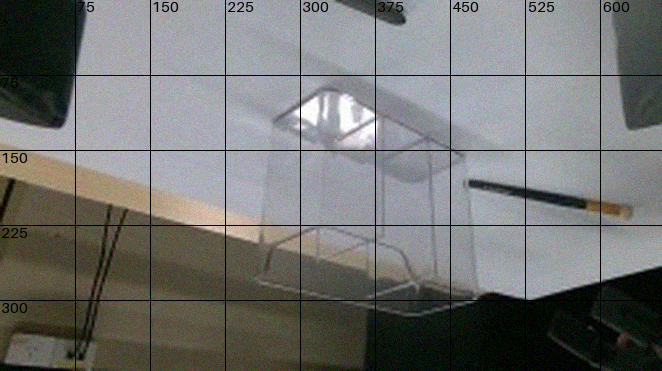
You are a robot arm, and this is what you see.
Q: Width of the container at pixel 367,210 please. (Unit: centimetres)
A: 13.2cm
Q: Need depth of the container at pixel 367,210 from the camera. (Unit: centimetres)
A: 30.4cm
